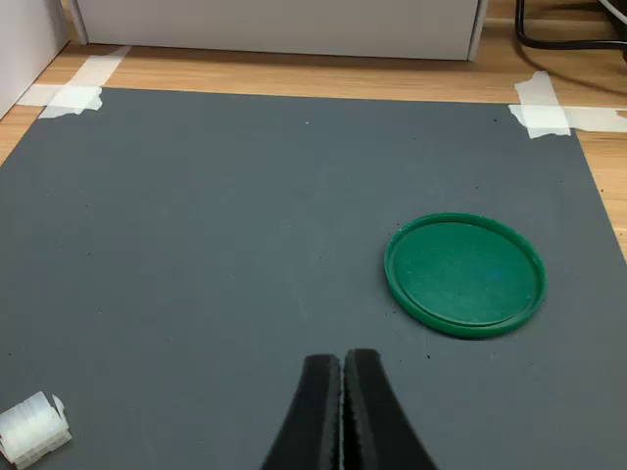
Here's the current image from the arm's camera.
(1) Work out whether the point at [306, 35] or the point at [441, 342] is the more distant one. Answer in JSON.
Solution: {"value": "point at [306, 35]"}
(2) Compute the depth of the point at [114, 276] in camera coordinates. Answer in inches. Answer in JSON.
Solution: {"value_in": 13}
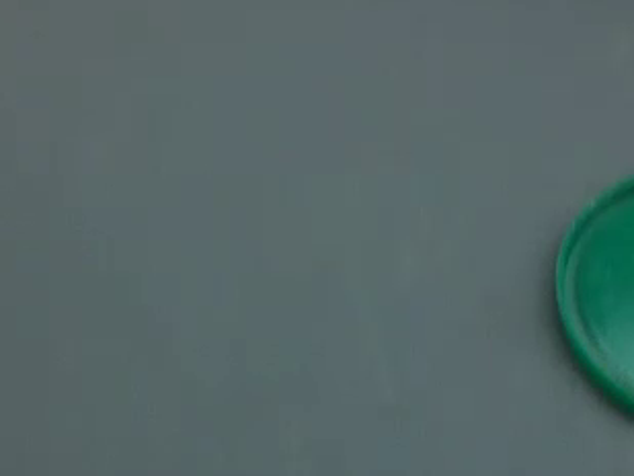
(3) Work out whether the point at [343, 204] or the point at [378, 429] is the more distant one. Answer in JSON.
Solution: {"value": "point at [343, 204]"}
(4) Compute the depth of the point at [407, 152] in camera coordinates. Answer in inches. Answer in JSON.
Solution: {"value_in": 15}
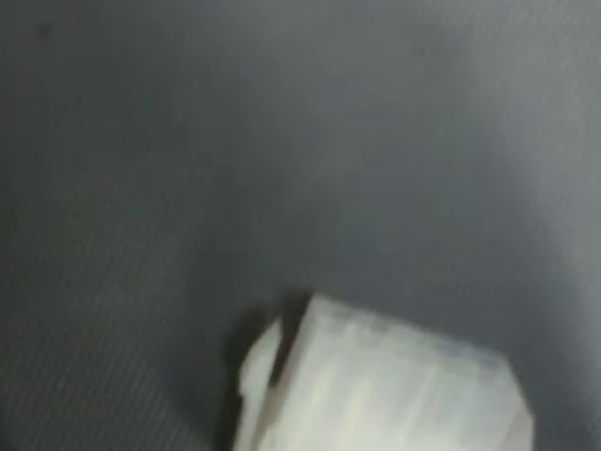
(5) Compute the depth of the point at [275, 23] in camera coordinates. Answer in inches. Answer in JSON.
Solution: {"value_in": 5}
